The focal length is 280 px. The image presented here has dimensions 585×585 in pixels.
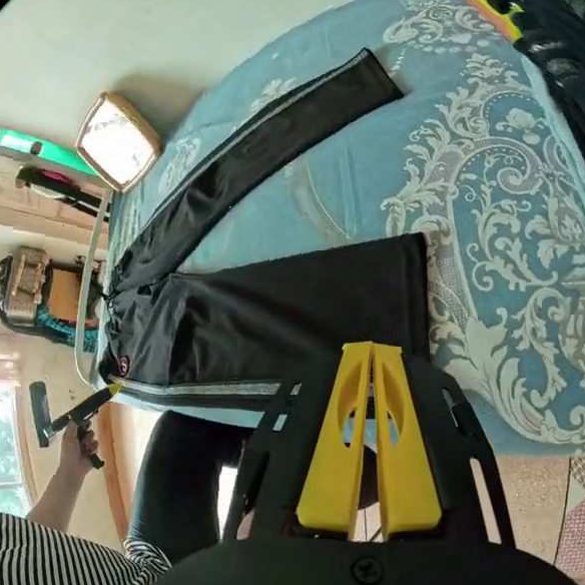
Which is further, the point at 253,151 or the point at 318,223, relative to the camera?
the point at 253,151

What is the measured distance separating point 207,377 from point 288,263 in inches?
10.72

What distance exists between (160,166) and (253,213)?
2.967 ft

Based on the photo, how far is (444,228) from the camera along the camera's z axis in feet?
1.041

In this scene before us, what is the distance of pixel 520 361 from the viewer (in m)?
0.217

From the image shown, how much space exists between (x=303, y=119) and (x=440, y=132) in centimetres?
31.7

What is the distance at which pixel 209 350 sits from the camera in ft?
1.811

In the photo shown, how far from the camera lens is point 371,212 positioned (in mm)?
397

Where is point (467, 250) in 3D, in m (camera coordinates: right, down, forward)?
(0.201, -0.058, 0.290)

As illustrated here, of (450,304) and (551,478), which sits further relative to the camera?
(551,478)

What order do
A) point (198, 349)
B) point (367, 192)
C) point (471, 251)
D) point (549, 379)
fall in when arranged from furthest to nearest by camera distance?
point (198, 349)
point (367, 192)
point (471, 251)
point (549, 379)

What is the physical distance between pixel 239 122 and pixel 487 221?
754 mm

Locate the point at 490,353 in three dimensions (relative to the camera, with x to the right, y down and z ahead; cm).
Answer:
(20.7, 5.7, 24.1)

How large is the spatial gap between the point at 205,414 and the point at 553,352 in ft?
1.924

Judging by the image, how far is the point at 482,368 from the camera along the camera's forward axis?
0.242 metres

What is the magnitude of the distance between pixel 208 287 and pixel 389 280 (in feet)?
1.298

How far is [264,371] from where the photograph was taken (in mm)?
446

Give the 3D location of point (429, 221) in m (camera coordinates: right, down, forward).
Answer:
(0.170, -0.098, 0.333)

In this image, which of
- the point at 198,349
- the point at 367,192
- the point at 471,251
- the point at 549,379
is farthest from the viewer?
the point at 198,349

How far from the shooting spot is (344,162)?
462 millimetres

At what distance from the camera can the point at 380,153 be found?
0.418 metres

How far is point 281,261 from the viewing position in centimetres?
48.5

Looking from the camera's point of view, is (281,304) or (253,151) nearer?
(281,304)
